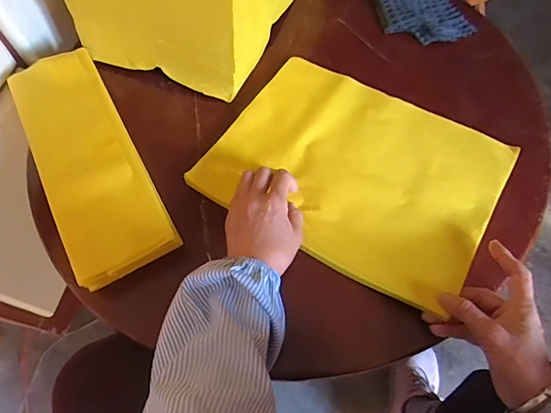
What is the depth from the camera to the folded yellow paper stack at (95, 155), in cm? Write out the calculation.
Opposite edges: (33, 63), (134, 270)
Physical size parallel to the image plane ≈ 30.0 cm
Size in the image = √((134 − 33)² + (270 − 63)²) = 230 px
Focal length ≈ 400 px
Depth = focal length × physical size ÷ size in the image = 400 × 30.0 ÷ 230 = 52.2 cm
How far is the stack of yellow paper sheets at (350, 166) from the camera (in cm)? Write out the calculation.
Opposite edges: (227, 128), (483, 237)
Physical size parallel to the image plane ≈ 36.8 cm
Size in the image = √((483 − 227)² + (237 − 128)²) = 278 px
Depth = focal length × physical size ÷ size in the image = 400 × 36.8 ÷ 278 = 52.9 cm
